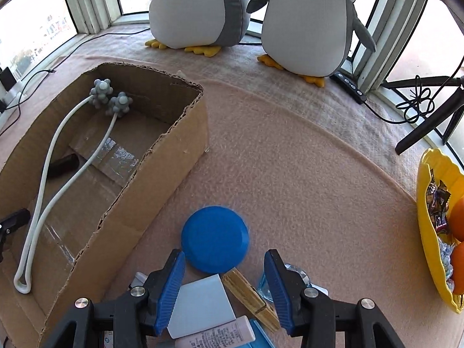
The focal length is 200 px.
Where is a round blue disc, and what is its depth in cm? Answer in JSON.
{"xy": [215, 234], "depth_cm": 13.8}
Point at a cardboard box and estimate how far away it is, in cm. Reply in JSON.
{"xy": [127, 202], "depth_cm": 10.0}
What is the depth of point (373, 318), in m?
0.05
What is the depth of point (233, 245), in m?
0.14
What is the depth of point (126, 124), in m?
0.18
